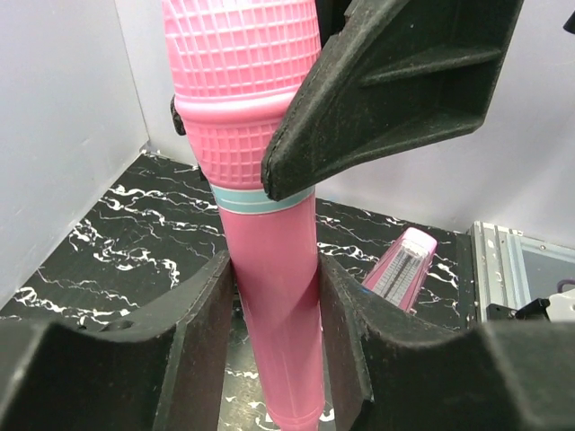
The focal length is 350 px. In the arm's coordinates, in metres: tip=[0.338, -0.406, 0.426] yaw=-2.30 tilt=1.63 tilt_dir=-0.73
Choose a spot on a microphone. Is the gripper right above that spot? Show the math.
Microphone: at (270, 297)
Going straight down, the gripper lands at: (276, 261)
Error right in the picture ≈ -0.003 m
Error up in the picture ≈ -0.020 m
Picture right, in the arm's axes = (cos(yaw), sin(yaw)) = (cos(-2.30), sin(-2.30)) = (-0.666, -0.746)
Picture up, in the arm's axes = (-sin(yaw), cos(yaw)) = (0.746, -0.666)
Move = error right × picture right + error up × picture up = -0.003 × (-0.666, -0.746) + (-0.020) × (0.746, -0.666) = (-0.013, 0.016) m
New position = tip + move = (0.338, -0.406) + (-0.013, 0.016) = (0.325, -0.390) m
Distance to move = √((-0.013)² + 0.016²) = 0.021 m
Lined up (within 0.02 m)? 0.021 ≥ 0.02, so no
